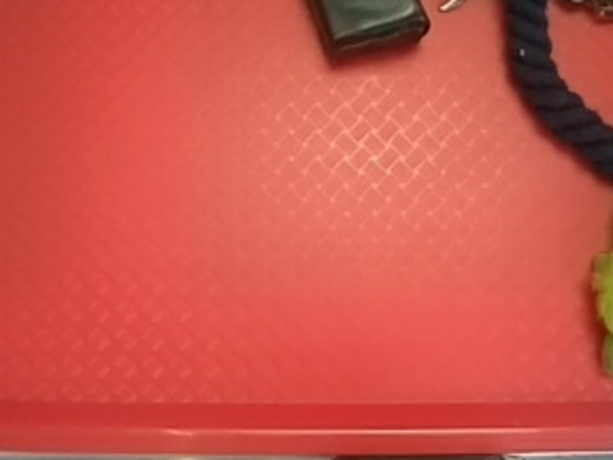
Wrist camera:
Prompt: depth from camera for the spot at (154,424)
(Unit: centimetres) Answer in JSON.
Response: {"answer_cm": 27.5}

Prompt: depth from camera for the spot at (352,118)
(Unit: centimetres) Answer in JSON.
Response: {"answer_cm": 30.0}

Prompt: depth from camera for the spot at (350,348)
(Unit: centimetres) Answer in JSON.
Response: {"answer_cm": 28.8}

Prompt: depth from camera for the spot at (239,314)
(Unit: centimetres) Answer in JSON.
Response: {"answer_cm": 29.2}

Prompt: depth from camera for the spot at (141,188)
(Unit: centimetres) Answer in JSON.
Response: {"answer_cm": 30.1}

